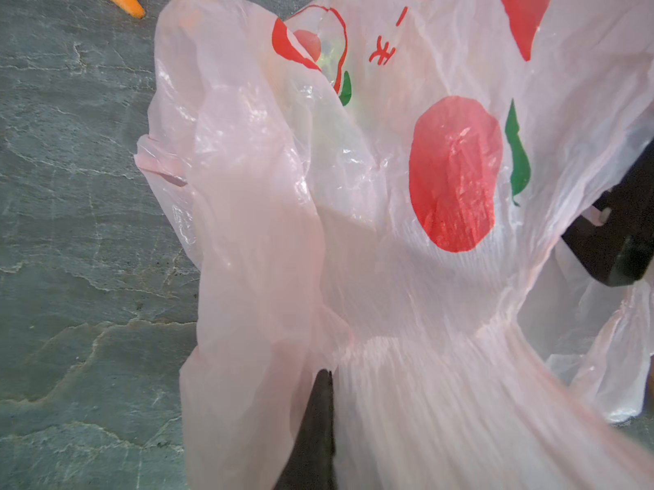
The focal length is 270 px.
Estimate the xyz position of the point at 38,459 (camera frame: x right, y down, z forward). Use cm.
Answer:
(-13.3, 9.2, 13.5)

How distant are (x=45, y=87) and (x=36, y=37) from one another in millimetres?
33

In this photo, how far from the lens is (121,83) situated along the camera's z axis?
0.179m

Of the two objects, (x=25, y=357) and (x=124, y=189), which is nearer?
(x=25, y=357)

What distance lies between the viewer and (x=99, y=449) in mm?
142

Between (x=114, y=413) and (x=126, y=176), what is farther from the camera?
(x=126, y=176)

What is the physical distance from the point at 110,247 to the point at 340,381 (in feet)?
0.500

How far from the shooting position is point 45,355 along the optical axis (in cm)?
14.2

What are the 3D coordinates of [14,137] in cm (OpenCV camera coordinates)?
(-17.3, -5.6, 15.5)

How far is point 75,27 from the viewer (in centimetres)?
17.6

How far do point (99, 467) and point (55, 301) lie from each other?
80 mm

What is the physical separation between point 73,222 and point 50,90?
0.079 metres

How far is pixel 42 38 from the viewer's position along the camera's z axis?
169 millimetres

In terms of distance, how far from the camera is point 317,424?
0.071m

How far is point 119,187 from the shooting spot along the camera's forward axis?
16.7cm

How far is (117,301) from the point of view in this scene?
156 millimetres

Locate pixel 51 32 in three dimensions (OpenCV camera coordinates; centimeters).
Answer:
(-17.2, -12.4, 17.1)

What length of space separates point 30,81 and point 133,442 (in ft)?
0.652

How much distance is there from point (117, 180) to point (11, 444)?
0.127 metres

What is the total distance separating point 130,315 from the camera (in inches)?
6.17
